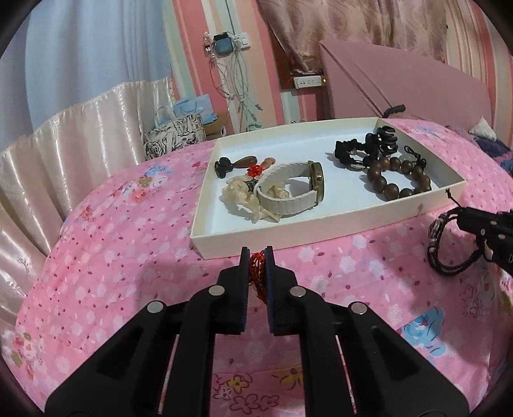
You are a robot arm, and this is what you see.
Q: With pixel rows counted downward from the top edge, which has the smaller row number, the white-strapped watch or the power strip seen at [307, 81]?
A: the power strip
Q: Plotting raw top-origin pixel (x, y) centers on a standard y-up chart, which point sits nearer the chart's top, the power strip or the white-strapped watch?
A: the white-strapped watch
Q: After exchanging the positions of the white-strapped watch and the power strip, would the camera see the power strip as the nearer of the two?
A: yes
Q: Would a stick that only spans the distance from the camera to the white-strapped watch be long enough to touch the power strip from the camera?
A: no
